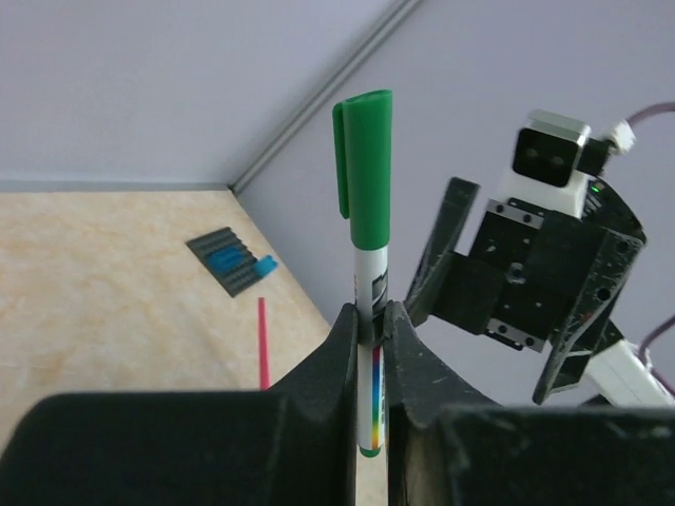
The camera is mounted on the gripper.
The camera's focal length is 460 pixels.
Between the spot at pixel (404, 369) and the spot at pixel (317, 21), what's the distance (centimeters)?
83.0
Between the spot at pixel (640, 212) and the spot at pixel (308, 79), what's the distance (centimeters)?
68.5
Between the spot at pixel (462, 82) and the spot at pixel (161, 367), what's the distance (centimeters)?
72.8
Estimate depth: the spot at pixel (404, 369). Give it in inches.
3.5
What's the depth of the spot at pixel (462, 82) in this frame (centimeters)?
87.7
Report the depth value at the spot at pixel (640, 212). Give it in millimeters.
773
